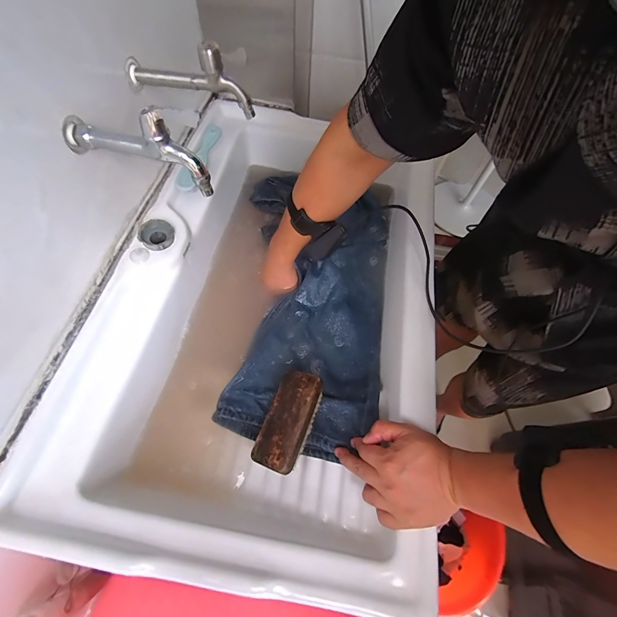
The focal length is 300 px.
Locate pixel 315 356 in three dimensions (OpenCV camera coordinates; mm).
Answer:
(12, 86, 540)

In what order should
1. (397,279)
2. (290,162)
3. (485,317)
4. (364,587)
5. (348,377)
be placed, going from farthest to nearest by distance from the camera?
(290,162), (485,317), (397,279), (348,377), (364,587)

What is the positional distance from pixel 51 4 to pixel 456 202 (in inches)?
68.19

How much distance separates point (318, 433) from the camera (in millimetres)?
446

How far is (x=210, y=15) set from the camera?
34.87 inches

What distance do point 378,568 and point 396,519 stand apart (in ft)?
0.179

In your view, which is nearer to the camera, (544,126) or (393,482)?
(544,126)

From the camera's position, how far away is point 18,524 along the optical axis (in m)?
0.320

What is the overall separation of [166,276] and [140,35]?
368 millimetres

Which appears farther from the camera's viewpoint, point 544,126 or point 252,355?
point 252,355

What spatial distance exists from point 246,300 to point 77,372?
29.6 centimetres

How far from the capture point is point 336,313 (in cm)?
55.3

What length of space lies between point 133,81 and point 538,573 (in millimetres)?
1636

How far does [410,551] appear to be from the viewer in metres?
0.352

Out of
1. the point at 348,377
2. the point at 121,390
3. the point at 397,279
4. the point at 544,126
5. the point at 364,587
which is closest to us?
the point at 544,126

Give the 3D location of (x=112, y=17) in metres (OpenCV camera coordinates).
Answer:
(-0.265, -0.394, 0.411)

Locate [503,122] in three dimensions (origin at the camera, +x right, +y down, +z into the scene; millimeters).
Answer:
(159, -151, 247)

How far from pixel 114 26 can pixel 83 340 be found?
0.438m

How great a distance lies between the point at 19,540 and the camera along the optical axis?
313 mm

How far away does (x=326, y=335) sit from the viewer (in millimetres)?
552

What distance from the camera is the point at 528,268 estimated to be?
49.5 cm

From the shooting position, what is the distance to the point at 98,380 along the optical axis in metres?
0.415

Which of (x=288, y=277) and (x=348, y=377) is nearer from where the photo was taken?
(x=348, y=377)
